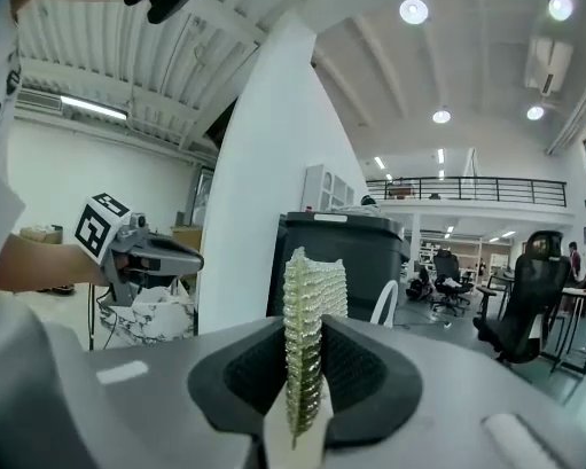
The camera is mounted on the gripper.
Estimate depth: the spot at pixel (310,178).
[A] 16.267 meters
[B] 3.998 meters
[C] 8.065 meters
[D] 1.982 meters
D

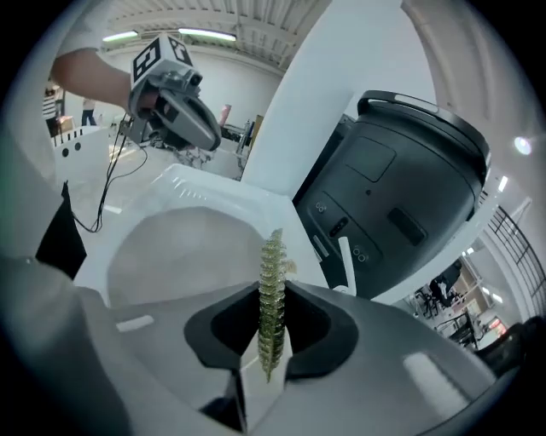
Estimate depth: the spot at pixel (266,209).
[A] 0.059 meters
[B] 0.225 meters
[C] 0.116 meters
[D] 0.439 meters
D

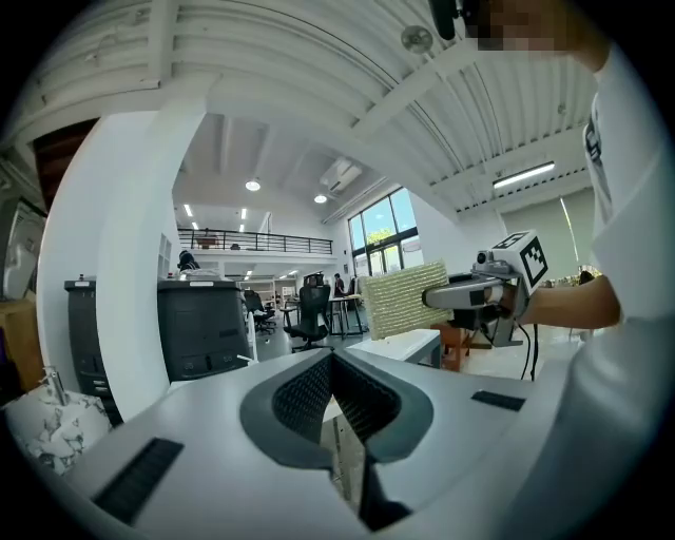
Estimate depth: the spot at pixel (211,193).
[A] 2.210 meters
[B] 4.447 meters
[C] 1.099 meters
B

